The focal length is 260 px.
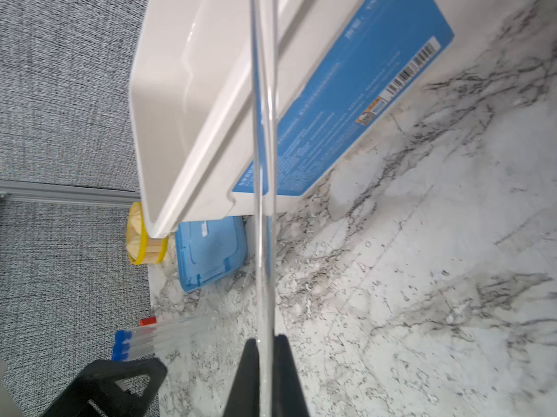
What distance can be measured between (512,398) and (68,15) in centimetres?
70.9

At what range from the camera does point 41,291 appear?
2.121 feet

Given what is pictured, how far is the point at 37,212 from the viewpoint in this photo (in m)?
0.711

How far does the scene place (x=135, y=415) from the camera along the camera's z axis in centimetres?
20.8

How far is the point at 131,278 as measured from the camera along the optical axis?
80.2 centimetres

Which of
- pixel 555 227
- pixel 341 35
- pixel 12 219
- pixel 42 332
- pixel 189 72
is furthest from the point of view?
pixel 12 219

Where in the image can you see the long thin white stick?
(263,153)

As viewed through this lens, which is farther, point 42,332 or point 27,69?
point 42,332

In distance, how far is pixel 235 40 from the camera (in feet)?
1.070

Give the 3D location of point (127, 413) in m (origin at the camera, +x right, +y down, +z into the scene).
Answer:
(-0.127, 0.161, 0.208)

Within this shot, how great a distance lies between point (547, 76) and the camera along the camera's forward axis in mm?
178

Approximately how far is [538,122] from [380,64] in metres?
0.106

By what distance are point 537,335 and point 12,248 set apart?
0.996 metres

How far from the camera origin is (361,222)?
10.50 inches

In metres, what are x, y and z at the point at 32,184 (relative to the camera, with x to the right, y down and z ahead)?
(-0.721, -0.066, 0.703)

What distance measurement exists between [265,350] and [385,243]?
0.206 metres

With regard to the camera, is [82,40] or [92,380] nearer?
[92,380]

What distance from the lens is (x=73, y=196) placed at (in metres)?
0.771
